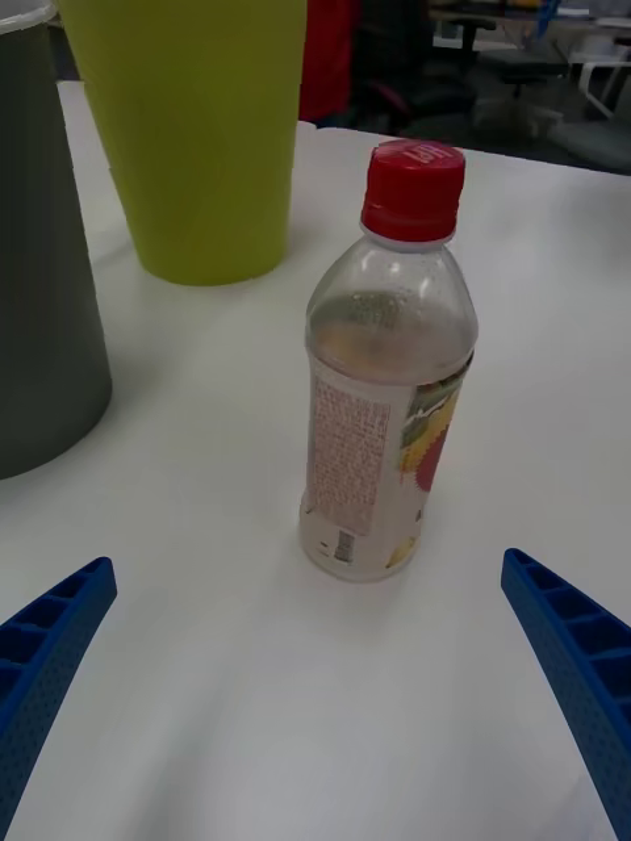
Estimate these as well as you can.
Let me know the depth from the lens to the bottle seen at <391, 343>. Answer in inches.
I'd say 7.1 inches.
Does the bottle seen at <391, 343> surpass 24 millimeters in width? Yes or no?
yes
